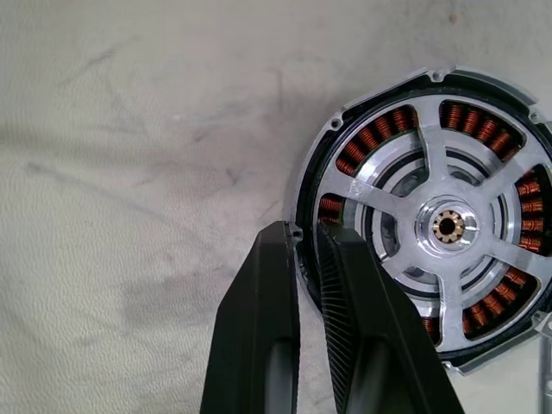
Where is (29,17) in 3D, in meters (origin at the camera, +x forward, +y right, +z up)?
(0.124, -0.089, 0.070)

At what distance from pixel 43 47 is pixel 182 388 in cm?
14.2

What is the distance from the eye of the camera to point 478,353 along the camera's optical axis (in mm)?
121

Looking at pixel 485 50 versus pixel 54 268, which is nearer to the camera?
pixel 54 268

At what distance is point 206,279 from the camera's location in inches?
5.42

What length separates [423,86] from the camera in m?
0.12

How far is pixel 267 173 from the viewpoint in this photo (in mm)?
141

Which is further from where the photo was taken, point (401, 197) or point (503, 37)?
point (503, 37)

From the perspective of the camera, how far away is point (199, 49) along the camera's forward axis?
135mm

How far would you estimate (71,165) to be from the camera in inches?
5.02

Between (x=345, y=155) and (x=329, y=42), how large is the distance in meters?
0.06

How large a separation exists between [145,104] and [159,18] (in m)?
0.04

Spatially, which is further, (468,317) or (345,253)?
(468,317)

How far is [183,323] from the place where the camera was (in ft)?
0.45

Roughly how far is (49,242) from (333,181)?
0.11 metres

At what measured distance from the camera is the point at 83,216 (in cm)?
12.8

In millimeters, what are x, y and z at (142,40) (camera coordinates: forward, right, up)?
(132, -50, 65)
